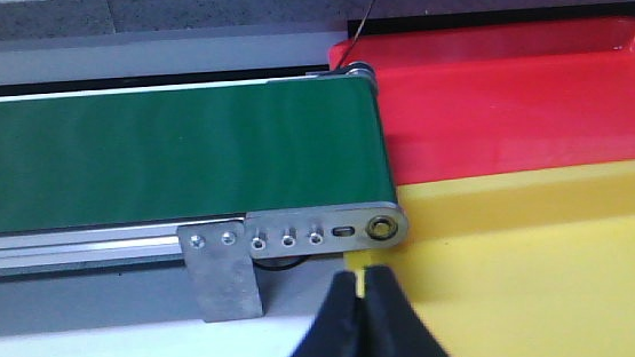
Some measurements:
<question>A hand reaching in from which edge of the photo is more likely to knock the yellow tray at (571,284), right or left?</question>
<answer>Right</answer>
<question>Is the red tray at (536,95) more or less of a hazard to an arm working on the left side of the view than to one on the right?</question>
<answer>Less</answer>
